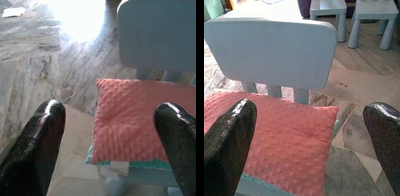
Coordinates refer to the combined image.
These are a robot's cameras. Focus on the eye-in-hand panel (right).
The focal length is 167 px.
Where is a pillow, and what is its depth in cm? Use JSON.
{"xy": [284, 139], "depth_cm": 38.6}
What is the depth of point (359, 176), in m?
0.737
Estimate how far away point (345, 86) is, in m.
1.115
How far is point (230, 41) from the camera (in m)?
0.445
